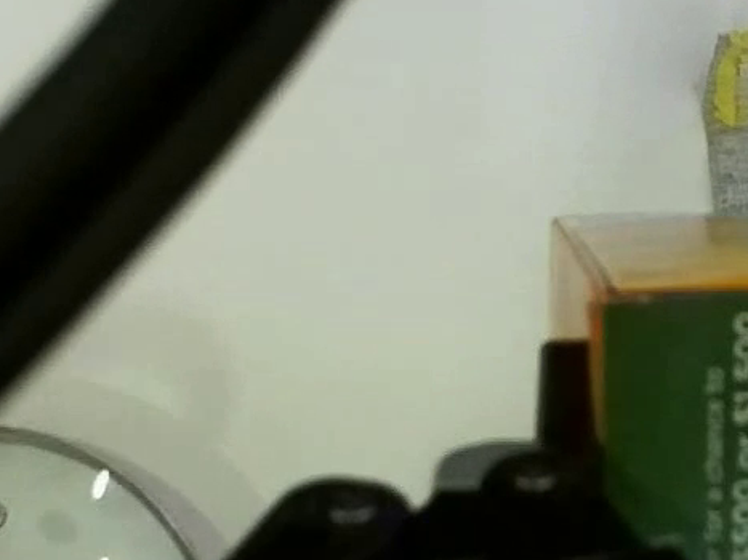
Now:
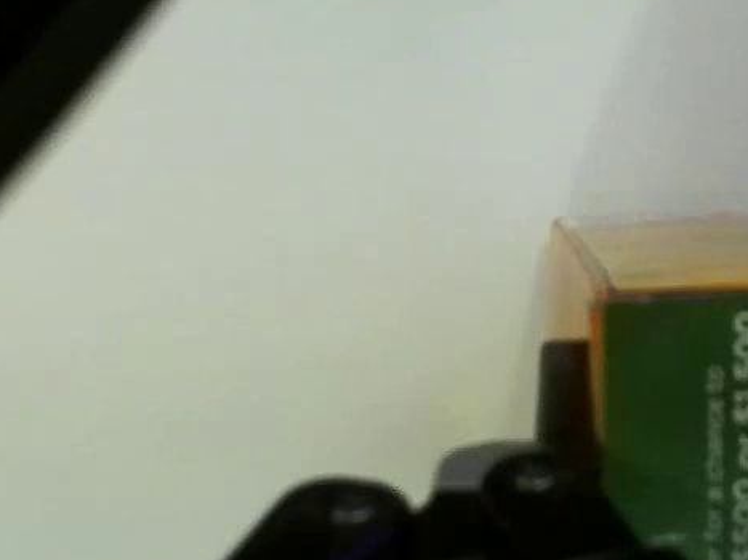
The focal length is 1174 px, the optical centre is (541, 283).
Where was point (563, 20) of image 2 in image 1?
out of view
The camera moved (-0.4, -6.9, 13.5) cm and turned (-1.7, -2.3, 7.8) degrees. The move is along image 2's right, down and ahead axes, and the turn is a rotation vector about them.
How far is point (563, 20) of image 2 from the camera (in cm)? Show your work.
Match in image 1: out of view, so can't triangulate
Depth ≈ 25.9 cm
